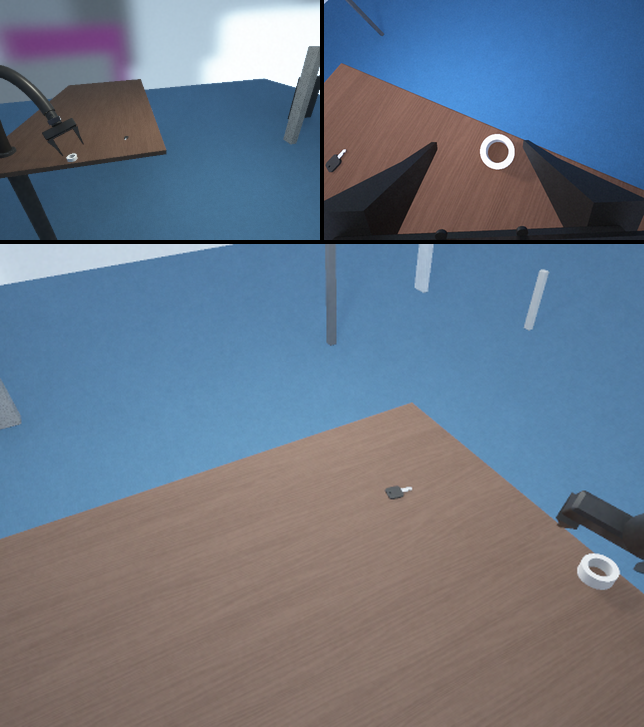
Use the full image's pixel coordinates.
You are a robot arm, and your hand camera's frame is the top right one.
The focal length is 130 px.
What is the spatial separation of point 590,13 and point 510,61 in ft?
3.208

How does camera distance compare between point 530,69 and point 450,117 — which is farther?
point 530,69

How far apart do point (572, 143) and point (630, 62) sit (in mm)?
891

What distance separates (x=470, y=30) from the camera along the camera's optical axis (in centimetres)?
165.4

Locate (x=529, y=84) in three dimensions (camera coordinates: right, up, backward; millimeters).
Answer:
(426, 332, -1247)

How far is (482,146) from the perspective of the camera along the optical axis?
189 mm

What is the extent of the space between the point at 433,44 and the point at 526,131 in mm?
1591

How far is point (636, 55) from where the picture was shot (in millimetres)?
1138

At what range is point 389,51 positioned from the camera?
1.840m

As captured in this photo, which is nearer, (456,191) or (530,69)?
(456,191)

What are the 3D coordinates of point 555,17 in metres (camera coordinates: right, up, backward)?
(0.784, 1.130, -1.458)

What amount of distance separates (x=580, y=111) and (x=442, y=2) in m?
2.365

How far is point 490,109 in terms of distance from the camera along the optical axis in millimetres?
1240

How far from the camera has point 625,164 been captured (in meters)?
0.905

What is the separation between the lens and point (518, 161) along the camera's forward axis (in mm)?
191

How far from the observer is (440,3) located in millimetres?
1979

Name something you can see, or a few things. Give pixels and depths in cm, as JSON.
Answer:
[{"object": "key", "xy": [334, 161], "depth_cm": 25.1}]

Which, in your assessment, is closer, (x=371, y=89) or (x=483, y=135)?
(x=483, y=135)
